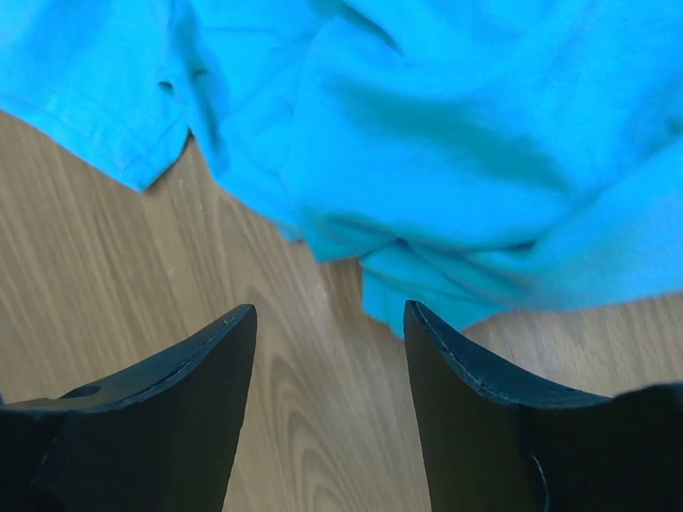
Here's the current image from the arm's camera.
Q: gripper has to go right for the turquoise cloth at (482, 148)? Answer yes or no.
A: Yes.
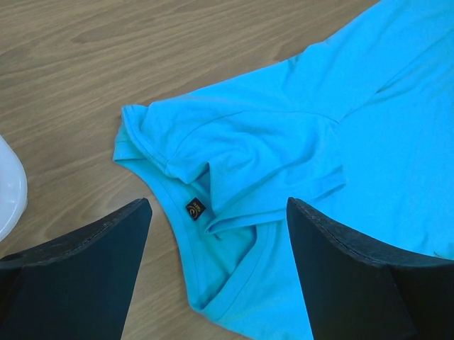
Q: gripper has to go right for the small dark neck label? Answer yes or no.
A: No.
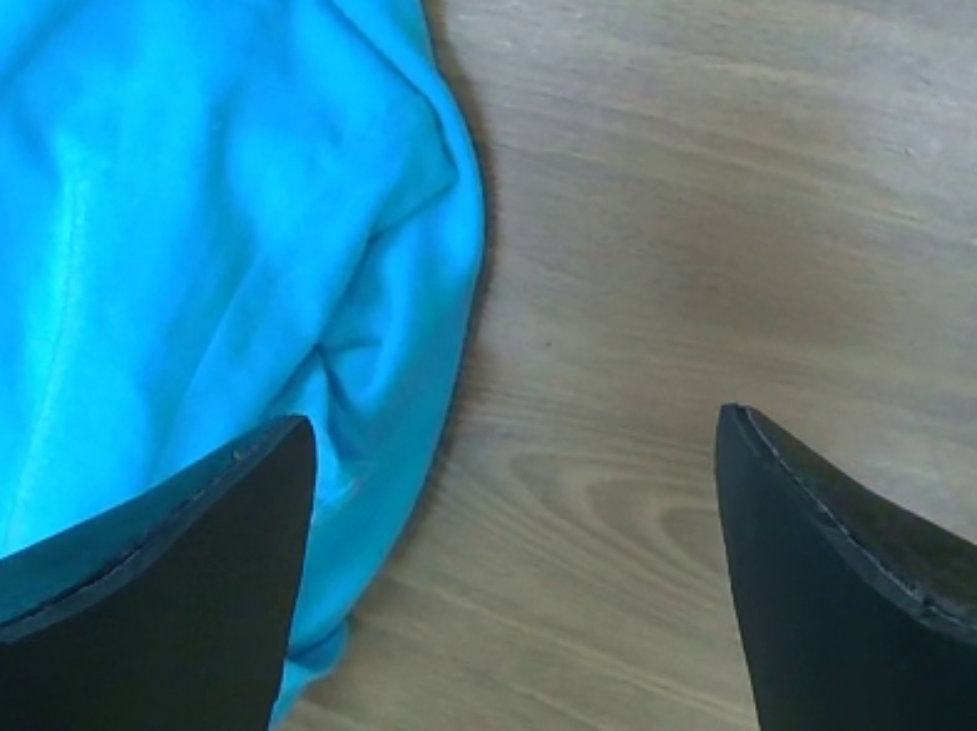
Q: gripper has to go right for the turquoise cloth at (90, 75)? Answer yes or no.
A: No.
